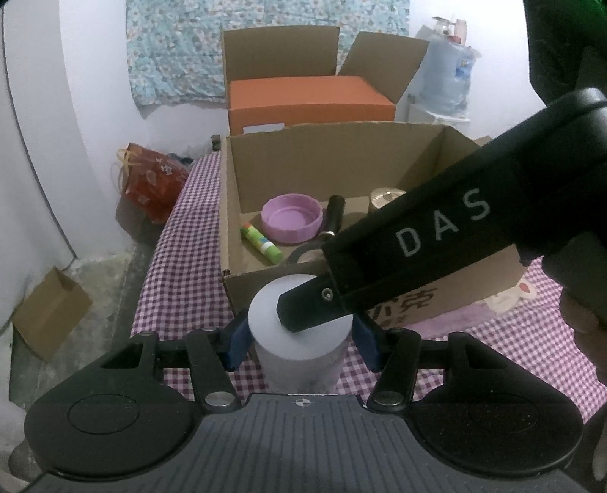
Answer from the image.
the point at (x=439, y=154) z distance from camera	36.9cm
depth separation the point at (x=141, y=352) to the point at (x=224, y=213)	10.7cm
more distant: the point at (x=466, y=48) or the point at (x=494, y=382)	the point at (x=466, y=48)
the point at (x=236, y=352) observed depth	10.6cm
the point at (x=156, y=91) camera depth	106.7cm
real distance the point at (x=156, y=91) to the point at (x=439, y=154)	129.7cm
